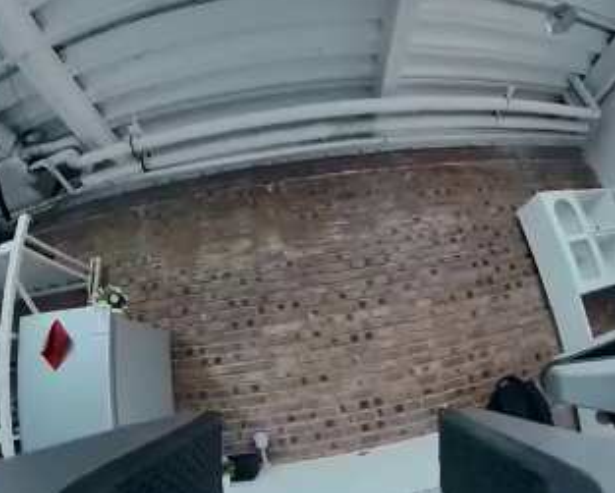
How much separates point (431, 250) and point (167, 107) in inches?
77.73

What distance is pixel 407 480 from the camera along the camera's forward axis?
0.853 metres

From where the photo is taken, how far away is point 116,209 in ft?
6.506

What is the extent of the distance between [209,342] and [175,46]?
5.557 ft

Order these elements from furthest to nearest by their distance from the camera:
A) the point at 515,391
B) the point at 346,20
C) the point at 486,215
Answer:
the point at 486,215
the point at 346,20
the point at 515,391

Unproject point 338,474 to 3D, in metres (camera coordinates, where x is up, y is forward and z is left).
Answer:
(-0.963, 1.050, -0.110)

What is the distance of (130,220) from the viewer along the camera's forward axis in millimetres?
1934

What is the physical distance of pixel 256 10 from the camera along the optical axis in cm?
140.0

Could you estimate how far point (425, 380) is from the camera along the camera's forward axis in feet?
4.699

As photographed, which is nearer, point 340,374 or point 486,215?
point 340,374

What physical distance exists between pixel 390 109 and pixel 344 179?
0.541 meters

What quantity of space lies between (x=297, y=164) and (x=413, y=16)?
1.145m

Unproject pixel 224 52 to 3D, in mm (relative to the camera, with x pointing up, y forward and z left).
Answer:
(1148, 1602, 506)

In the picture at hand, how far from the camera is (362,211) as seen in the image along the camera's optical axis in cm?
185.5

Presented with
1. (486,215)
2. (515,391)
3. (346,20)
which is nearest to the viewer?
(515,391)

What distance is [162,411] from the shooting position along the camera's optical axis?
1.274 metres

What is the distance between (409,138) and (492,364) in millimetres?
1548

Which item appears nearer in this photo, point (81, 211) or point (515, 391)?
point (515, 391)

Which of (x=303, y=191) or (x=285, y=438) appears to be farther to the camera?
(x=303, y=191)

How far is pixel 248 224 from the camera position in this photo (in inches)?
73.06

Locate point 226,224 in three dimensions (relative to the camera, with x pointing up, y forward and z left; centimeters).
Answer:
(13.8, 186.7, 50.7)

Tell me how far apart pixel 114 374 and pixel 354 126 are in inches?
70.08

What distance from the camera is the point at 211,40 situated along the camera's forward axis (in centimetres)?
151.9
